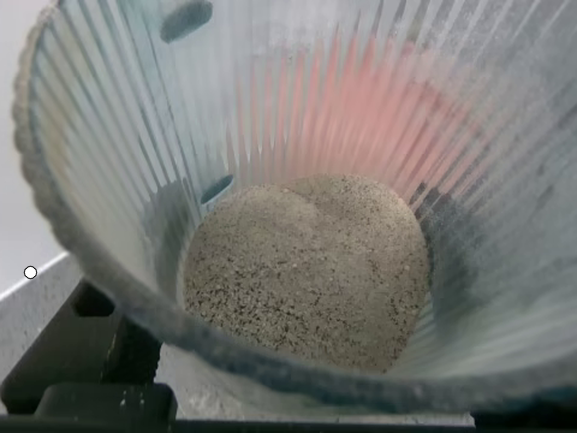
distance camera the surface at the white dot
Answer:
It's about 38.0 centimetres away.
